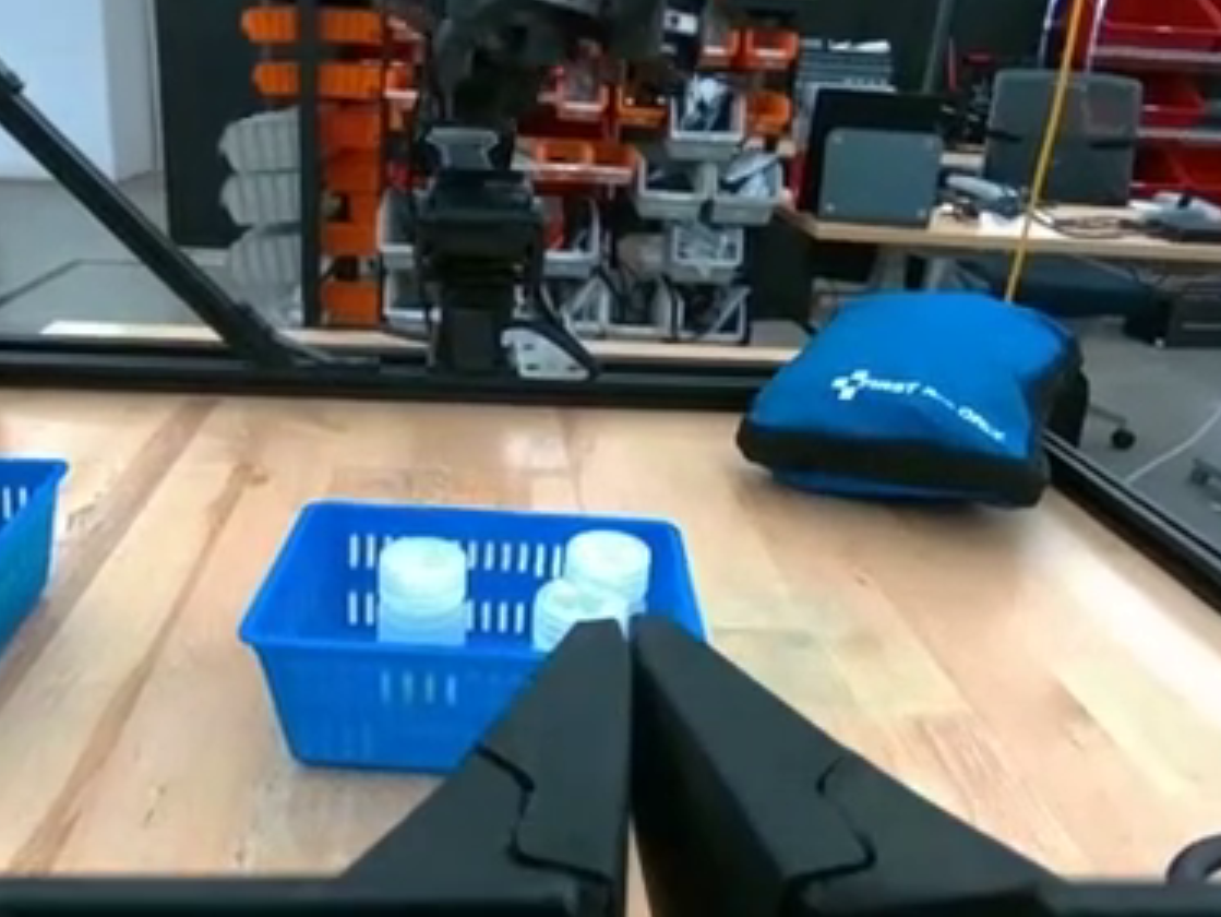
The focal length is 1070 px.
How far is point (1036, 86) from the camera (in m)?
2.887
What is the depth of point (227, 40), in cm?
341.7
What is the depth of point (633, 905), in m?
0.314
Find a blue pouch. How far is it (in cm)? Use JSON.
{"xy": [898, 411], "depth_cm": 57.4}
